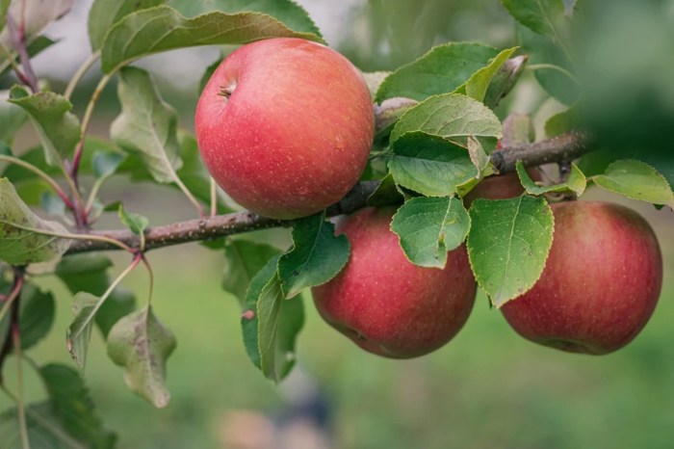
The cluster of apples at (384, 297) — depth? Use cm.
around 50.8 centimeters

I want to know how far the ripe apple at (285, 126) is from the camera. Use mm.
around 469 millimeters

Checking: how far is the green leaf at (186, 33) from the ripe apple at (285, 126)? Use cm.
around 7.7 centimeters

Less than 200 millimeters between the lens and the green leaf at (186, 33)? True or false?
false

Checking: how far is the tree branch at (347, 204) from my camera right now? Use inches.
around 20.4 inches

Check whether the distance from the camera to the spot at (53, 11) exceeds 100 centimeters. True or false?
false

